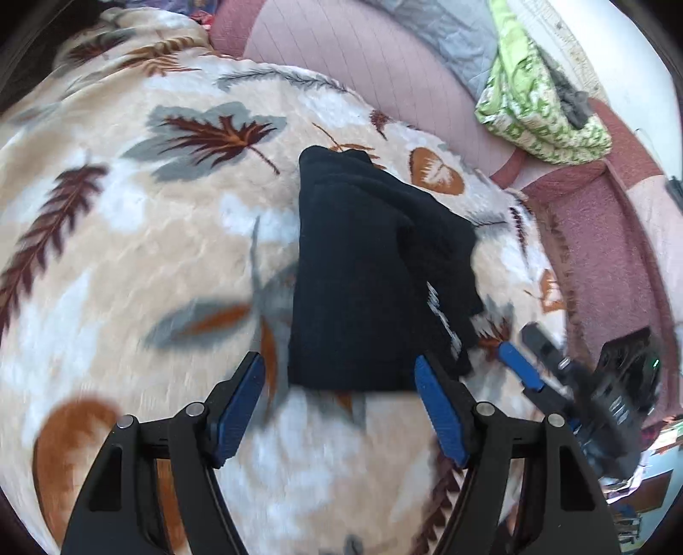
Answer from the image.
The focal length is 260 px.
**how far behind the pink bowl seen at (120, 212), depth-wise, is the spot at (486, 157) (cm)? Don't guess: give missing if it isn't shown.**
missing

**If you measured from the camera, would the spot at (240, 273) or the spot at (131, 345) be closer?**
the spot at (131, 345)

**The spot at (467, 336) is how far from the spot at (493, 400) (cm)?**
around 11.6 centimetres

